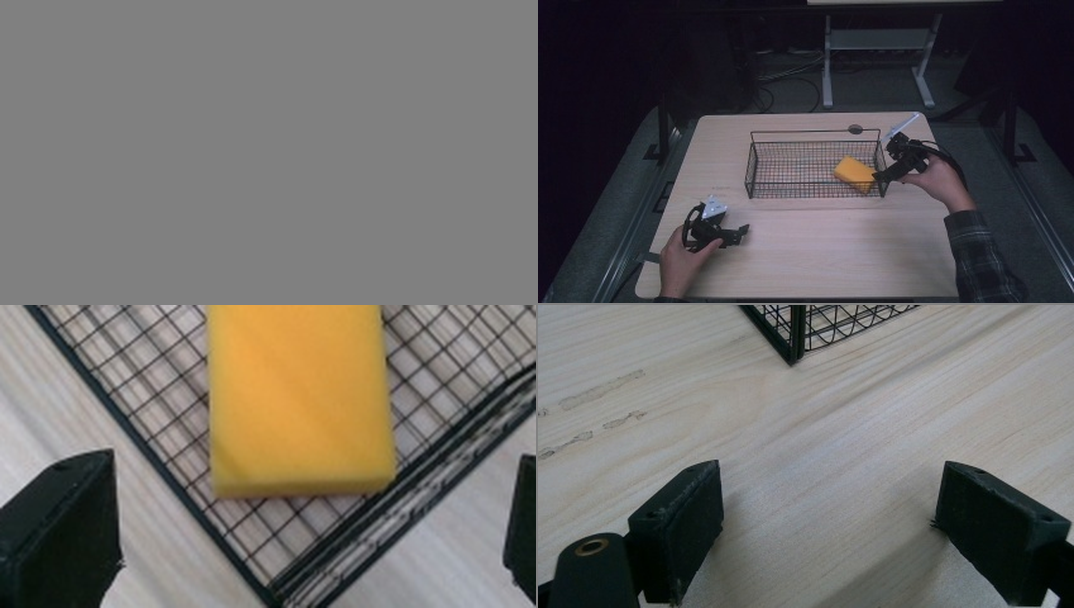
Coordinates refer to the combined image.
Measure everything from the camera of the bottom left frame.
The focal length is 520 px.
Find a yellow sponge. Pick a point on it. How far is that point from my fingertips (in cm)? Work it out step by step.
Where the fingertips would meet: pixel (301, 470), depth ≈ 11.2 cm
Yellow sponge: pixel (298, 356), depth ≈ 20.0 cm
Forward = object depth − fingertip depth = 20.0 − 11.2 = 8.8 cm
Right of the fingertips ≈ 0.6 cm
Down from the fingertips ≈ -3.9 cm
Total distance = √(forward² + right² + down²) = √(8.8² + 0.6² + (-3.9)²) = 9.6 cm
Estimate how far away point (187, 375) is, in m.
0.230
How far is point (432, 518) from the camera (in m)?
0.223
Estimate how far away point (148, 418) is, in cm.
22.5
